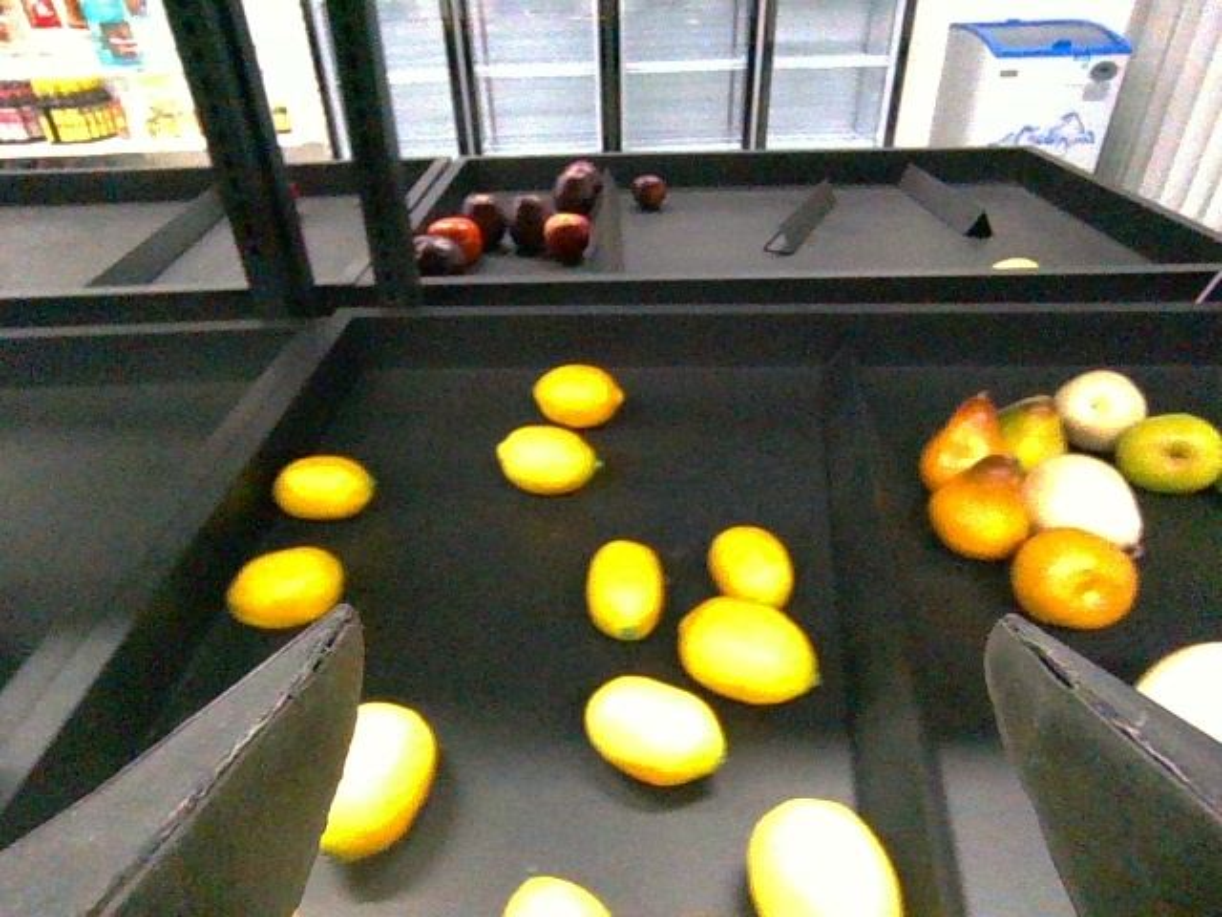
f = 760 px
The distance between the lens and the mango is 46.2 cm.
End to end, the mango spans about 9.1 cm.
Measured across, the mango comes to 6.1 cm.
